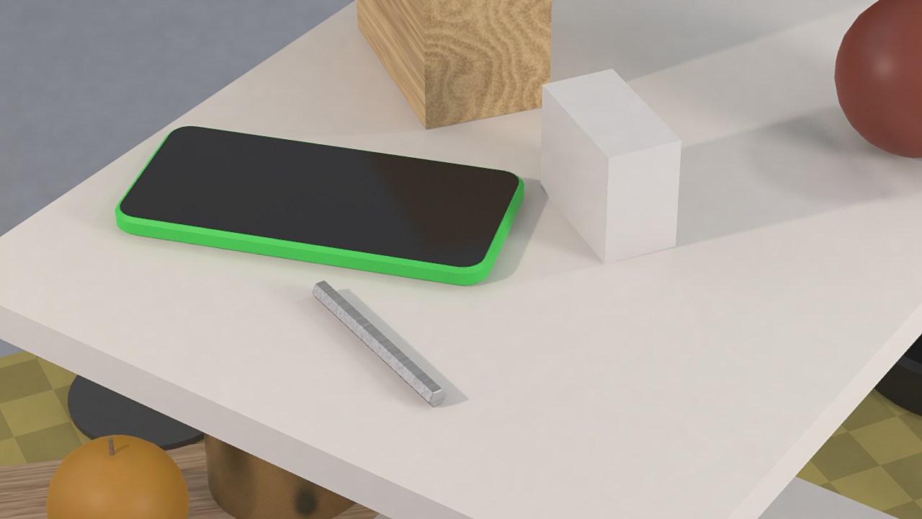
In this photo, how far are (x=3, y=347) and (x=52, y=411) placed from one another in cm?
117.3

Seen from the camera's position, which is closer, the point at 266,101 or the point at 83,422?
the point at 266,101

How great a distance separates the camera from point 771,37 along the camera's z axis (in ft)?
3.393

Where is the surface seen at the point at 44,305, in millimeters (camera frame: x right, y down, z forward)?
(-153, 17, 874)

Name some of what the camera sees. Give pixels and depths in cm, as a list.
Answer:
- block (610,165): 86.9 cm
- phone (323,205): 91.3 cm

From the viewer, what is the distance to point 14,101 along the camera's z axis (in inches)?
114.03

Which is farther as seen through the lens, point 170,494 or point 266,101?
point 170,494

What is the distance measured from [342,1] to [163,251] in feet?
7.300

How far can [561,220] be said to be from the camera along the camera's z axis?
91.8 cm

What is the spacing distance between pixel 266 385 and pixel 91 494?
380 mm

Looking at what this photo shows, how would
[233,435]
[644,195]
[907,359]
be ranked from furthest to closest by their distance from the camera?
[907,359], [644,195], [233,435]

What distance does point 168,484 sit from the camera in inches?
47.37

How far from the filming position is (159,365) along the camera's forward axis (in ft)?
2.768

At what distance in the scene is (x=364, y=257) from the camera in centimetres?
88.6

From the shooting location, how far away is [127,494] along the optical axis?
1189mm

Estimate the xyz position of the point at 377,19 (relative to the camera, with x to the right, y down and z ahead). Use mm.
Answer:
(-36, -101, 1009)

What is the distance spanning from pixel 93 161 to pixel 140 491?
1633mm

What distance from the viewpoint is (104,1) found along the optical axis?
310.4 centimetres
